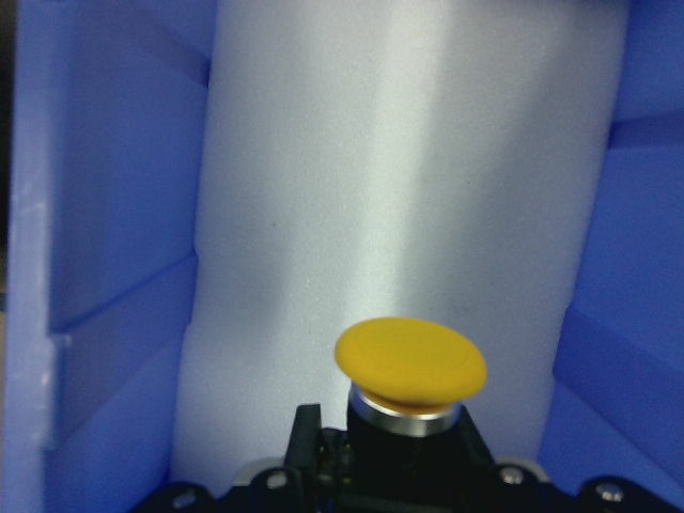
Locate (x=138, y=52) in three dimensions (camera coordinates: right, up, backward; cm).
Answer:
(-5.8, 5.7, -13.9)

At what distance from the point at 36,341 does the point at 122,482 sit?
8.6cm

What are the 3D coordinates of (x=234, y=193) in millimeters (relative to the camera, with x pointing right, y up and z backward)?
(-48, 27, -218)

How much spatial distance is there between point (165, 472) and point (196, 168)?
5.53 inches

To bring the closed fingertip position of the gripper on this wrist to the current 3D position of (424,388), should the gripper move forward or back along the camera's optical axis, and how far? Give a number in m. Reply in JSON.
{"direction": "back", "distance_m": 0.026}

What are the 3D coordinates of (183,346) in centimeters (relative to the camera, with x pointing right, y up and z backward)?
(-7.4, -4.2, -22.9)

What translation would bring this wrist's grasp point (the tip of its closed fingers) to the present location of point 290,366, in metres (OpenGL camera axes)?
(-0.037, 0.007, -0.070)

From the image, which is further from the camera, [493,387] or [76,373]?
[493,387]

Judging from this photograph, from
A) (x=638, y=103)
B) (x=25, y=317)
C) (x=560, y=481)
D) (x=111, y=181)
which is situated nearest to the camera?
(x=25, y=317)

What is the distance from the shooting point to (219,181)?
21.7 centimetres

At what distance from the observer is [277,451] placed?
0.778 feet

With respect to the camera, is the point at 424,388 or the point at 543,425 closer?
the point at 424,388

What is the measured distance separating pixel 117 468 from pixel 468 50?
0.209 m

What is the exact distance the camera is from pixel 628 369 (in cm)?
18.3

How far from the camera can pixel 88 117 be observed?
118mm

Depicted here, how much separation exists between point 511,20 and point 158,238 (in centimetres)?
16.7

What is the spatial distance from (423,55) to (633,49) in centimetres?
8.6

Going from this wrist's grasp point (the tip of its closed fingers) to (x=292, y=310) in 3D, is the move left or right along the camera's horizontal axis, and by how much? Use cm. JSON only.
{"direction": "left", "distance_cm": 3.5}

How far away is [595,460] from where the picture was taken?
0.196 meters

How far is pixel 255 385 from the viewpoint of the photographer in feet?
0.760

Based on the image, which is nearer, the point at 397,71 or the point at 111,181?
the point at 111,181

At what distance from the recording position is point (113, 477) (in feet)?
0.547

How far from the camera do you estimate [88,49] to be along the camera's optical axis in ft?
0.371

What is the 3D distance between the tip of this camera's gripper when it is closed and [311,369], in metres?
0.076

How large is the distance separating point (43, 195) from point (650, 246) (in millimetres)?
193

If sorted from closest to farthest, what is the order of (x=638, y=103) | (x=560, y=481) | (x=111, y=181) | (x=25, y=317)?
(x=25, y=317) < (x=111, y=181) < (x=638, y=103) < (x=560, y=481)

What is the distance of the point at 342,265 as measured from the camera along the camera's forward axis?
0.223 meters
